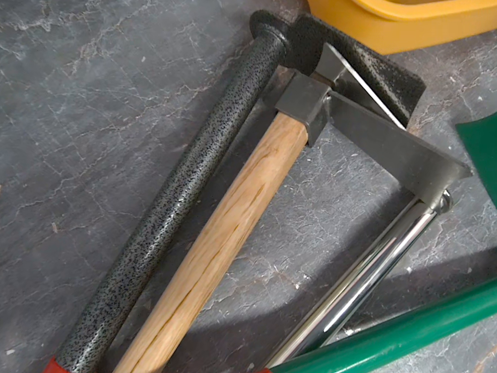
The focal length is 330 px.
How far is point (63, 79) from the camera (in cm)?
22.1
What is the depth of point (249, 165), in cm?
21.3
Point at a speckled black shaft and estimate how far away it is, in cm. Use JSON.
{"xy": [82, 350], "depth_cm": 17.9}
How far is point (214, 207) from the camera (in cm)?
23.1
